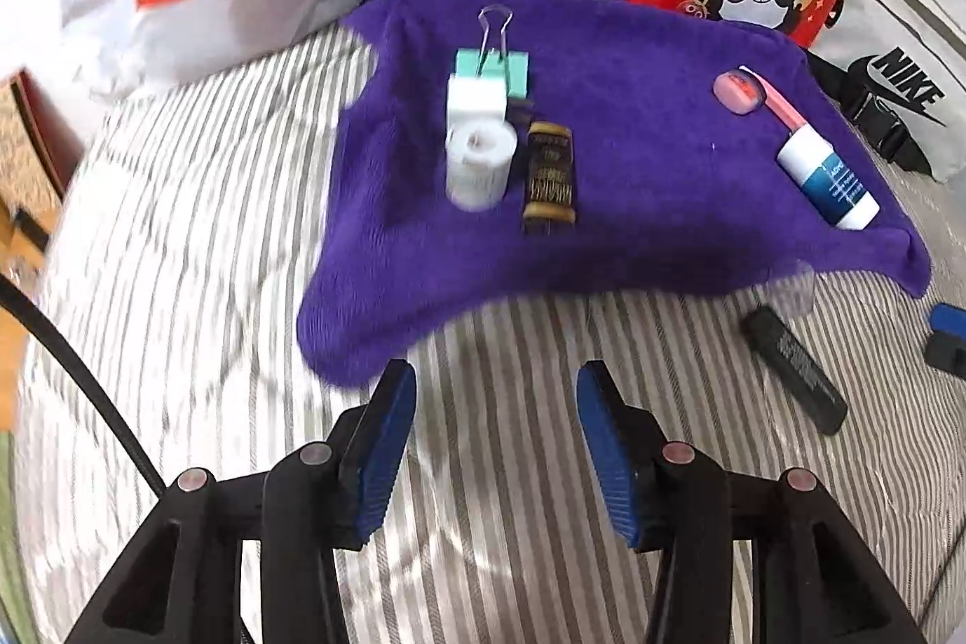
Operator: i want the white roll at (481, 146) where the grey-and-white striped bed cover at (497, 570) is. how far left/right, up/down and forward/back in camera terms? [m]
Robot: Right by 0.006 m, down by 0.159 m, back by 0.054 m.
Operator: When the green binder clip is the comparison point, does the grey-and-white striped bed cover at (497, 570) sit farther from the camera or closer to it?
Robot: Closer.
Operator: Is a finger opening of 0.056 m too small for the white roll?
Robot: Nope.
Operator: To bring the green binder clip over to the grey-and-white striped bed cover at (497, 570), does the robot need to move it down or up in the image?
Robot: Down.
